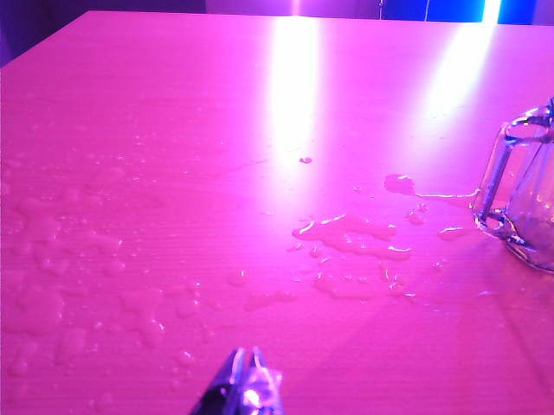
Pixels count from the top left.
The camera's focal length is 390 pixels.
Is point 447,262 or point 35,53 the nearer one? -> point 447,262
How far does the camera sit from point 63,76? -> 21.3in
Which of these is closer to the viewer: point 106,258 or point 104,104? -> point 106,258
Which lies at the greater depth: point 232,385 or point 322,294? -> point 322,294
what is distance between point 322,294 and point 104,104 -> 14.6in
What is the distance between point 232,385 and point 447,262, measured point to point? -> 9.3in
